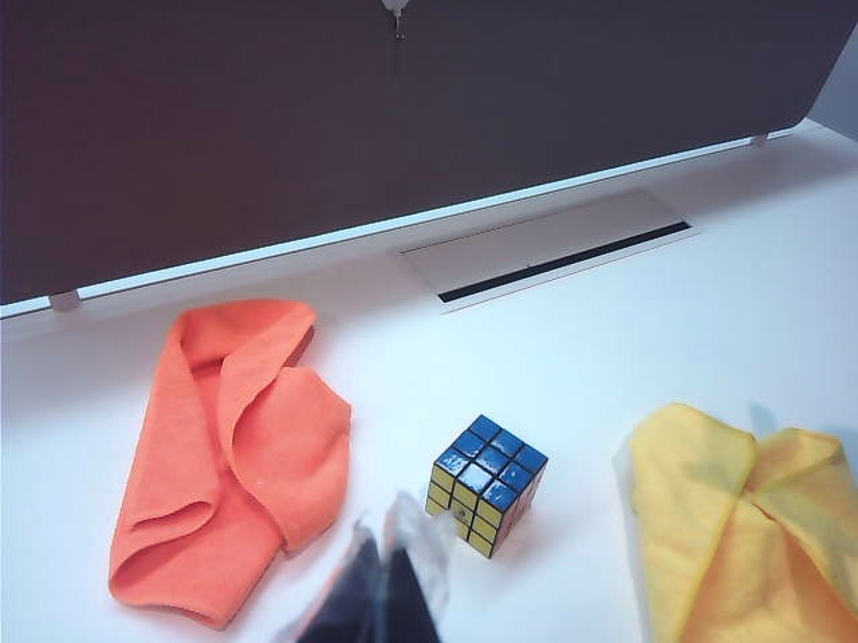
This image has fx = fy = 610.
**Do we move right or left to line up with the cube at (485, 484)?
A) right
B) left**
A

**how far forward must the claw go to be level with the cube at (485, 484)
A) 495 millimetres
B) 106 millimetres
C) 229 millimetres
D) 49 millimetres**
C

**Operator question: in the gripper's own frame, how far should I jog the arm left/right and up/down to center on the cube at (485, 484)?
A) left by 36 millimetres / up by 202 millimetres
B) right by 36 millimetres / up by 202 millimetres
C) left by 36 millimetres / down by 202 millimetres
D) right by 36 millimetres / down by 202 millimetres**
D

